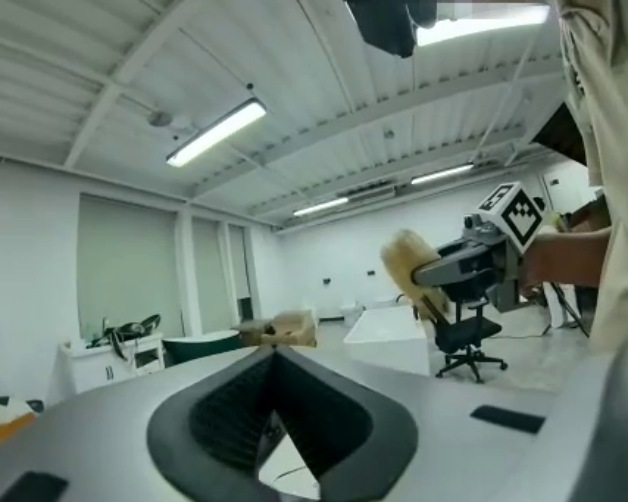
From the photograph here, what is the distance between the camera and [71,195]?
1.615m

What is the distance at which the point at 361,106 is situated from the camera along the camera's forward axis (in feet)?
7.653

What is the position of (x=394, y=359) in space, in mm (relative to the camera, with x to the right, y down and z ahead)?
(770, 1006, 1972)

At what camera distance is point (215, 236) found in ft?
13.655

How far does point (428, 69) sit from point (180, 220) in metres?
4.047

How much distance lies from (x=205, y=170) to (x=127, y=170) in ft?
3.694

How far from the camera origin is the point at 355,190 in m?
4.907

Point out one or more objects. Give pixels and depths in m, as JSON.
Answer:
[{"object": "scrubber", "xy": [405, 259], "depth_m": 0.308}]

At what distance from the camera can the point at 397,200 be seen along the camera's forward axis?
4.924m

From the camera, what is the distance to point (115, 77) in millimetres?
916

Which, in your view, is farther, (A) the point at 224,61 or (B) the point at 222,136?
(B) the point at 222,136

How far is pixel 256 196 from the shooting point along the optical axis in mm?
4315

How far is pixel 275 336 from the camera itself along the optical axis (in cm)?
320.1

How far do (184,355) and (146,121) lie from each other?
274.9 cm

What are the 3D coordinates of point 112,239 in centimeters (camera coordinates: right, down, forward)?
(-263.2, -11.9, 219.4)

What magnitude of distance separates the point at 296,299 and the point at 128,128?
16.241 ft

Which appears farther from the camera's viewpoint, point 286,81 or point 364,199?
point 364,199
